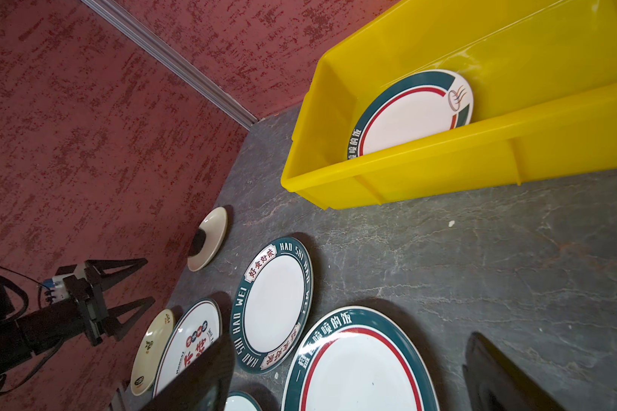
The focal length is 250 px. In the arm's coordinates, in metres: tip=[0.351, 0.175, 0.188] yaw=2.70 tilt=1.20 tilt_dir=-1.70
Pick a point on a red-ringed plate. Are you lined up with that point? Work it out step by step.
Red-ringed plate: at (360, 378)
Going straight down, the gripper lands at: (476, 381)
Error right in the picture ≈ -0.109 m
Error up in the picture ≈ 0.005 m
Picture right, in the arm's axes = (cos(yaw), sin(yaw)) = (cos(2.70), sin(2.70)) = (-0.904, 0.427)
Picture up, in the arm's axes = (-sin(yaw), cos(yaw)) = (-0.427, -0.904)
Move = error right · picture right + error up · picture up = -0.109 · (-0.904, 0.427) + 0.005 · (-0.427, -0.904) = (0.096, -0.051) m
New position = tip + move = (0.351, 0.175) + (0.096, -0.051) = (0.447, 0.124) m
Length of the move = √(0.096² + (-0.051)²) = 0.109 m
Lined up (within 0.02 m)? 0.109 ≥ 0.02, so no
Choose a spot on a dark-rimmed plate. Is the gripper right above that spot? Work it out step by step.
Dark-rimmed plate: at (272, 304)
Going straight down, the gripper lands at: (476, 381)
Error right in the picture ≈ -0.268 m
Error up in the picture ≈ 0.100 m
Picture right, in the arm's axes = (cos(yaw), sin(yaw)) = (cos(2.70), sin(2.70)) = (-0.904, 0.427)
Picture up, in the arm's axes = (-sin(yaw), cos(yaw)) = (-0.427, -0.904)
Move = error right · picture right + error up · picture up = -0.268 · (-0.904, 0.427) + 0.100 · (-0.427, -0.904) = (0.200, -0.205) m
New position = tip + move = (0.351, 0.175) + (0.200, -0.205) = (0.551, -0.030) m
Length of the move = √(0.200² + (-0.205)²) = 0.286 m
Lined up (within 0.02 m)? 0.286 ≥ 0.02, so no
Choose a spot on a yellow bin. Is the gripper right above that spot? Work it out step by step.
Yellow bin: at (459, 161)
Going straight down, the gripper lands at: (476, 381)
Error right in the picture ≈ 0.045 m (as if seen from straight overhead; perspective puts the point's pixel left of the landing spot)
Error up in the picture ≈ 0.155 m
Picture right, in the arm's axes = (cos(yaw), sin(yaw)) = (cos(2.70), sin(2.70)) = (-0.904, 0.427)
Picture up, in the arm's axes = (-sin(yaw), cos(yaw)) = (-0.427, -0.904)
Move = error right · picture right + error up · picture up = 0.045 · (-0.904, 0.427) + 0.155 · (-0.427, -0.904) = (-0.107, -0.121) m
New position = tip + move = (0.351, 0.175) + (-0.107, -0.121) = (0.244, 0.054) m
Length of the move = √((-0.107)² + (-0.121)²) = 0.162 m
Lined up (within 0.02 m)? 0.162 ≥ 0.02, so no
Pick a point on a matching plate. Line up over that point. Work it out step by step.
Matching plate: at (413, 114)
Going straight down, the gripper lands at: (476, 381)
Error right in the picture ≈ 0.006 m (as if seen from straight overhead; perspective puts the point's pixel left of the landing spot)
Error up in the picture ≈ 0.294 m
Picture right, in the arm's axes = (cos(yaw), sin(yaw)) = (cos(2.70), sin(2.70)) = (-0.904, 0.427)
Picture up, in the arm's axes = (-sin(yaw), cos(yaw)) = (-0.427, -0.904)
Move = error right · picture right + error up · picture up = 0.006 · (-0.904, 0.427) + 0.294 · (-0.427, -0.904) = (-0.131, -0.263) m
New position = tip + move = (0.351, 0.175) + (-0.131, -0.263) = (0.220, -0.088) m
Length of the move = √((-0.131)² + (-0.263)²) = 0.294 m
Lined up to begin with (within 0.02 m)? 0.294 ≥ 0.02, so no
